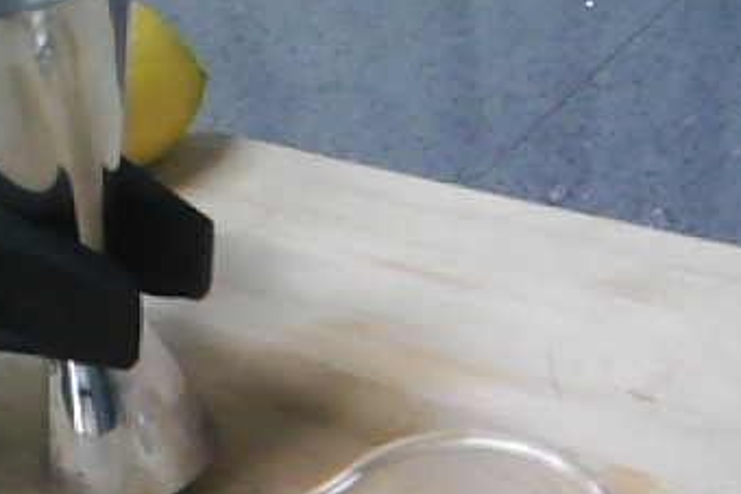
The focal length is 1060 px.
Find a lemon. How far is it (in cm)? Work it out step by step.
Position in the image: (164, 96)
Edge pixels: (161, 152), (169, 22)
Apparent size = √((169 - 161)² + (152 - 22)²) = 130 px
Actual size ≈ 4.3 cm
Distance from the camera = focal length × actual size / apparent size = 1060 × 4.3 / 130 = 35.1 cm
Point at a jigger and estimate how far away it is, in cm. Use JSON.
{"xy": [3, 14], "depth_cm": 17.2}
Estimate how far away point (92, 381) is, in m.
0.226
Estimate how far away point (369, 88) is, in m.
0.458
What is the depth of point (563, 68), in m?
0.452
